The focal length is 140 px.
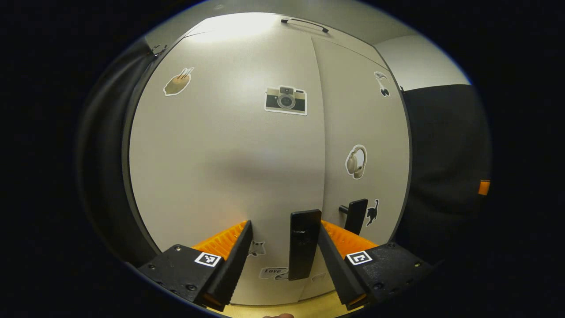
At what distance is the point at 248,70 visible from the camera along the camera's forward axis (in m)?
0.132

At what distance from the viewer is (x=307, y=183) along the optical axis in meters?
0.150

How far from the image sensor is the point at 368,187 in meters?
0.181

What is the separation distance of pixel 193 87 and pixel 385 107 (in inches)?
11.98

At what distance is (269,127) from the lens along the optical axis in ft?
0.458

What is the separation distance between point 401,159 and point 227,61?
0.344 m

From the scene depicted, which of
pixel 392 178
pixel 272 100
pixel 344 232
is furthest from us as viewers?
pixel 392 178

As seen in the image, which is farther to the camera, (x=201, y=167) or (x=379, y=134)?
(x=379, y=134)

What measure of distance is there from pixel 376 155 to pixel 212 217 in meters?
0.241

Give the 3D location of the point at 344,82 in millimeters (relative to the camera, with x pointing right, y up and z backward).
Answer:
(94, 135, -168)

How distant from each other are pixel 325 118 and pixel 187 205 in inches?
7.69

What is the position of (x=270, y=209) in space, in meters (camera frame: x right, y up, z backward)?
(-0.013, -0.058, -0.141)

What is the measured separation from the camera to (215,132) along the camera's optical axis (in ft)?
0.417

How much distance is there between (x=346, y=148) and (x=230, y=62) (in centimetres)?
19.3

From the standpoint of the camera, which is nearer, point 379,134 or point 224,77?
point 224,77

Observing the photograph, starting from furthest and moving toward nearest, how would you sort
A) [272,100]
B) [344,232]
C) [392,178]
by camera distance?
[392,178] → [272,100] → [344,232]

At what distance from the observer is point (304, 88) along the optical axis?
0.148 metres

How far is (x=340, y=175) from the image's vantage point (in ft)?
0.544

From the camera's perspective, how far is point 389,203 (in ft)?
0.658

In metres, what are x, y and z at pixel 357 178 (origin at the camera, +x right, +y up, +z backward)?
(0.103, -0.026, -0.173)

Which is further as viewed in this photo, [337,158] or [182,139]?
[337,158]

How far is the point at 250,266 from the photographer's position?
137mm

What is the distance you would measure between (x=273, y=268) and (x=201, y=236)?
111 millimetres
